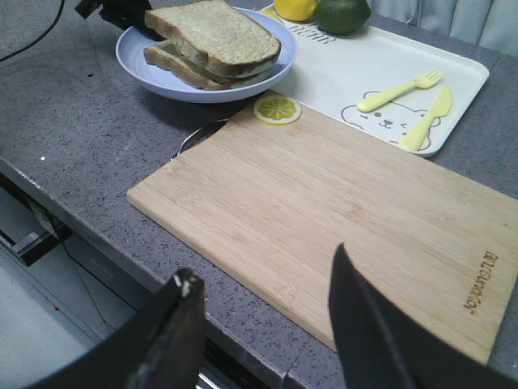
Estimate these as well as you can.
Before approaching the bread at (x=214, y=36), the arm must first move 0.056 m left and 0.070 m up.
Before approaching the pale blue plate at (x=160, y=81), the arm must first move 0.125 m left and 0.017 m up.
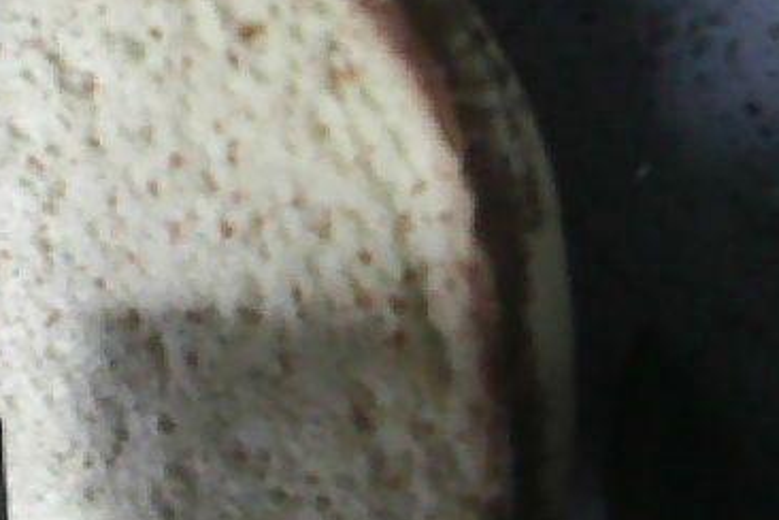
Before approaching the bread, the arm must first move 0.021 m left and 0.026 m up.
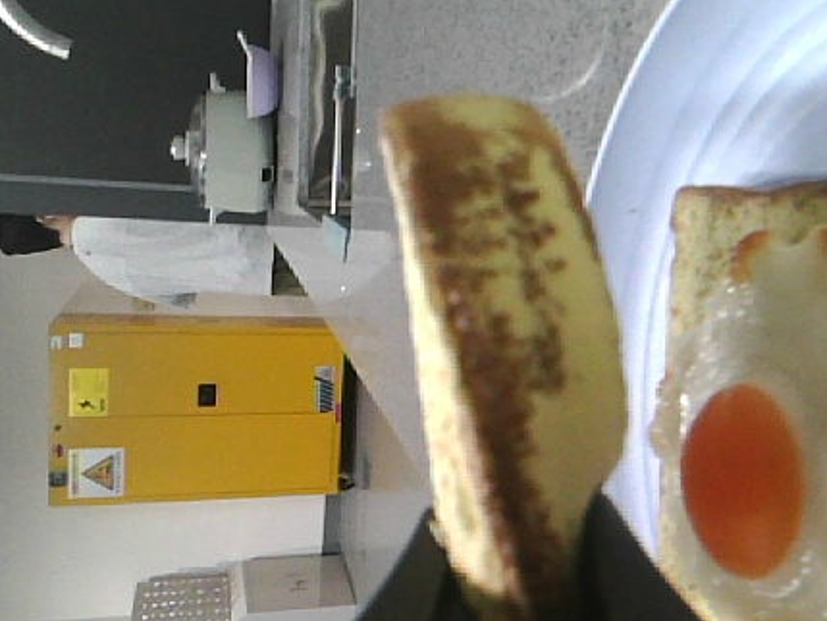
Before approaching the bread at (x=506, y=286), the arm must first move 0.003 m left and 0.041 m up.
